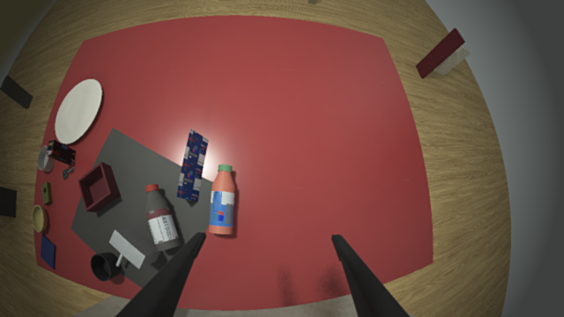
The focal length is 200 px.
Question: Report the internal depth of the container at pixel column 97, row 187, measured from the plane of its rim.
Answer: approx. 38 mm

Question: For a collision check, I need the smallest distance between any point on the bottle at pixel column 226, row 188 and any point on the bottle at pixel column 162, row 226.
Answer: approx. 69 mm

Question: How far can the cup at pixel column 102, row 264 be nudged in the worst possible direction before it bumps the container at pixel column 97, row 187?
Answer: approx. 101 mm

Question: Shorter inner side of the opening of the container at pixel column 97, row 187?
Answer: approx. 72 mm

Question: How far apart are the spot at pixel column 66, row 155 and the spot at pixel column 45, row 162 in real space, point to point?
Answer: approx. 177 mm

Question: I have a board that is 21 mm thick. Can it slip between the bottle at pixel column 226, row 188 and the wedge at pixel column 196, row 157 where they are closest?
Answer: yep

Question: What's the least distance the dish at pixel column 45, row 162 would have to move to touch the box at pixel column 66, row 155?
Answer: approx. 83 mm

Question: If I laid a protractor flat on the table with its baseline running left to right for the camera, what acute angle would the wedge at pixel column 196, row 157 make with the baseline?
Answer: approx. 85°

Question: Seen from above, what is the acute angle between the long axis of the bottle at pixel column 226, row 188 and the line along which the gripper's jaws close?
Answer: approx. 88°

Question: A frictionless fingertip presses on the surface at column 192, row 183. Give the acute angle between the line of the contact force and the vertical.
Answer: approx. 63°

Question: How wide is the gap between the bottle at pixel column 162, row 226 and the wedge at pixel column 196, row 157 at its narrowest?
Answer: approx. 35 mm

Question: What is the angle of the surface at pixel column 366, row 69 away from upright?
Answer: approx. 90°

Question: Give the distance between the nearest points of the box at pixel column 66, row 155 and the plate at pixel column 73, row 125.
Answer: approx. 21 mm

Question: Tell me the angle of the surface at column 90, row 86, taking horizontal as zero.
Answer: approx. 15°

